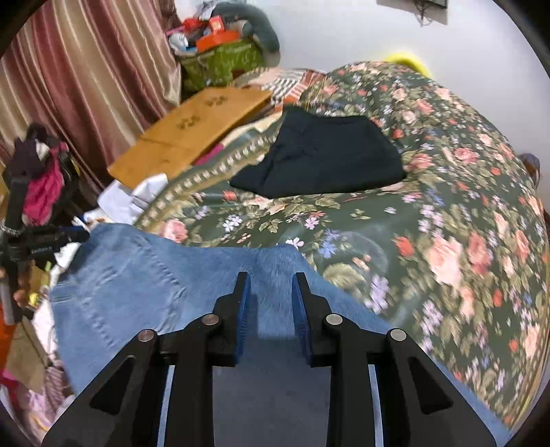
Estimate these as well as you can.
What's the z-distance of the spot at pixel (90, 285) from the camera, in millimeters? 192 millimeters
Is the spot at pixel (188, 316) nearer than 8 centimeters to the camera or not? no
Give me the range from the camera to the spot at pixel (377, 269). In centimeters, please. 16.3 centimeters
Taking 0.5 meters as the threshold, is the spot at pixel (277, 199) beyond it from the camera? no
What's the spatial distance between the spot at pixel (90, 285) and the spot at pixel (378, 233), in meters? 0.335 meters
